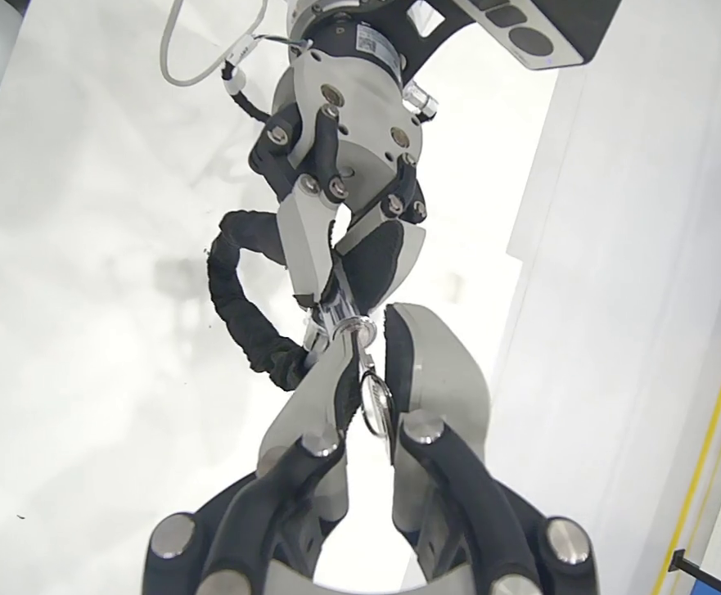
Tell me which of the lock at 345,318 and the point at 287,309 sits nearer to the lens.
a: the point at 287,309 b: the lock at 345,318
b
Depth to the point at 580,154, please.
a: 99.9 centimeters b: 219.6 centimeters c: 148.1 centimeters
c
Say which is more distant from the camera: the point at 449,385 or the point at 601,394.
a: the point at 449,385 b: the point at 601,394
b
How much extra distance from the camera does the point at 705,456 have compared with the point at 138,402?
a: 266.4 centimeters b: 170.1 centimeters
b
What distance separates the point at 362,153 from the camera?
a: 19.1 centimeters b: 10.1 centimeters
a
Taking depth into account, what's the distance between the lock at 345,318 and the point at 580,154?
a: 101.5 centimeters b: 167.6 centimeters
b
